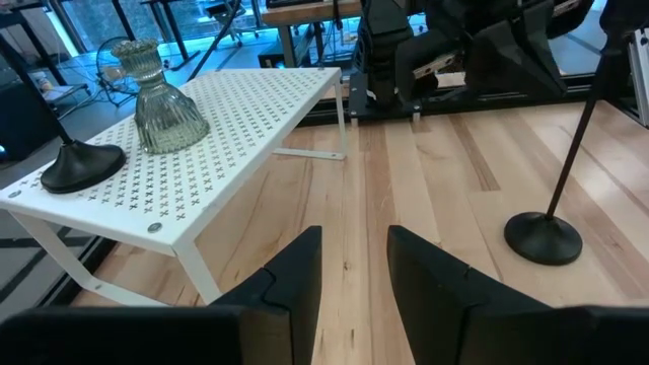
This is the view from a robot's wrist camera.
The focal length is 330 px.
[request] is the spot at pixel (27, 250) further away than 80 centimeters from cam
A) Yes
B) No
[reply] A
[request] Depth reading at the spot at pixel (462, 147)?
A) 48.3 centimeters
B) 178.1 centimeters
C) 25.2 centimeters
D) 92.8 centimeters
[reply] A
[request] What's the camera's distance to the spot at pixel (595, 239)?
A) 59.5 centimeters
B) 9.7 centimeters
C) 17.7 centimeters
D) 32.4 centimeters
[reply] D
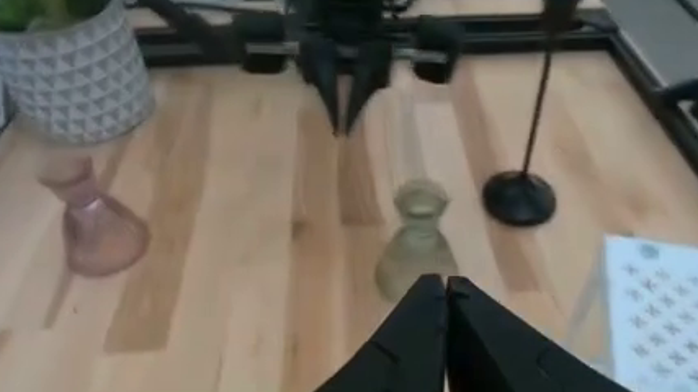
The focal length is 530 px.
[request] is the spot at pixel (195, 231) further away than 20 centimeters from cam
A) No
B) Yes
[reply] B
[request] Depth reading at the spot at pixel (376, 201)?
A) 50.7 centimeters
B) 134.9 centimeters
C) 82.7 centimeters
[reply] A
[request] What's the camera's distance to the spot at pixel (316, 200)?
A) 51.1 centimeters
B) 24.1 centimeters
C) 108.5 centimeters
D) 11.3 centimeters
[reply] A
